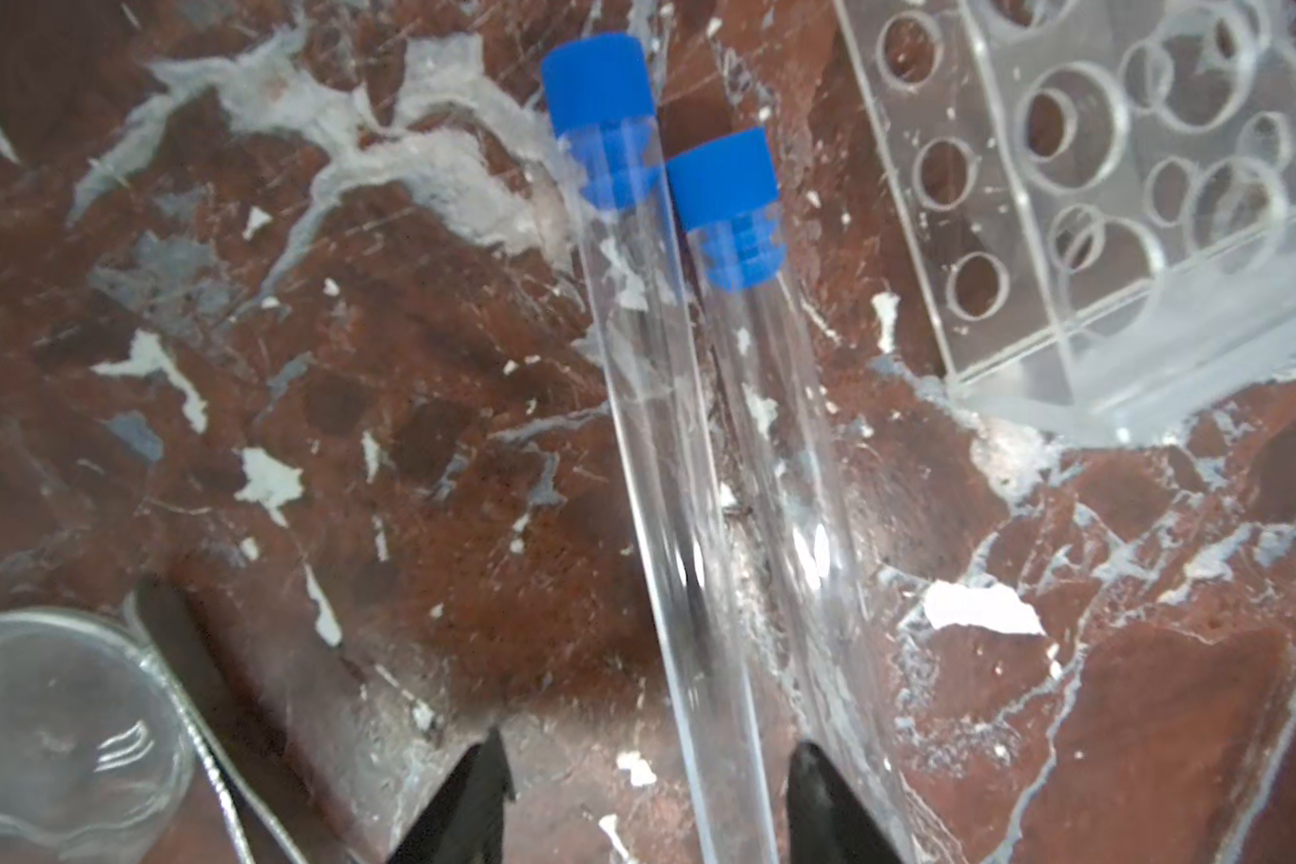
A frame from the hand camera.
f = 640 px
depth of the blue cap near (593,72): 9.0 cm
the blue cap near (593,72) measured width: 1.5 cm
